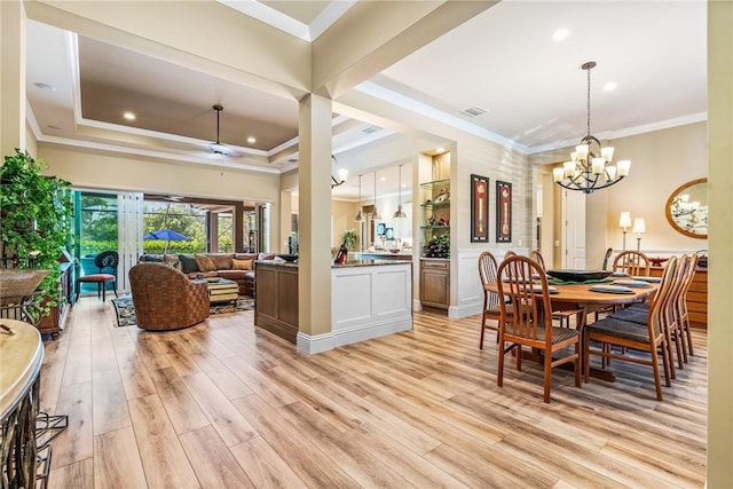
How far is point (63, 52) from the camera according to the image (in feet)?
10.3

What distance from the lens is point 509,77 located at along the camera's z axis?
3850 millimetres

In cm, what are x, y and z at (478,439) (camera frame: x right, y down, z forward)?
(64, 112, 195)

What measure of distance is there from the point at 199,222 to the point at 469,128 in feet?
31.8

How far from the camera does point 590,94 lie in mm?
4234

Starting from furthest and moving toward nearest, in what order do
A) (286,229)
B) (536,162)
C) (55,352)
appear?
(286,229) > (536,162) > (55,352)

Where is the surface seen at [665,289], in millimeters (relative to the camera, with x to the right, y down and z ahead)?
(2223, 332, 2529)

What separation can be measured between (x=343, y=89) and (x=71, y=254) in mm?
6578

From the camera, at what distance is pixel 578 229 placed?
6.12 metres

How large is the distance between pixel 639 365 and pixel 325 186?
134 inches

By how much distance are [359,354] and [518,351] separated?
58.6 inches

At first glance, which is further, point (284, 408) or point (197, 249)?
point (197, 249)

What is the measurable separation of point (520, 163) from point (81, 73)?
6725 millimetres

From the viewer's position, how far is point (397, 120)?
170 inches

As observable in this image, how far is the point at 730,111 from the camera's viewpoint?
3.99 ft

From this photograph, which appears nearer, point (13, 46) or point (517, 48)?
point (13, 46)

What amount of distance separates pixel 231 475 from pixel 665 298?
126 inches

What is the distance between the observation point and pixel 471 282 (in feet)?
17.6

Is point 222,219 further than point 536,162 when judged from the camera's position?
Yes

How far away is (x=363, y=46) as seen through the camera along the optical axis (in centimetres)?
284

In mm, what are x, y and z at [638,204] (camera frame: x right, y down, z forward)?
(4385, -646, 5492)

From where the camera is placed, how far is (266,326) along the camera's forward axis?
14.3ft

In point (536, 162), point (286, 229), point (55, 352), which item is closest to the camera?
point (55, 352)
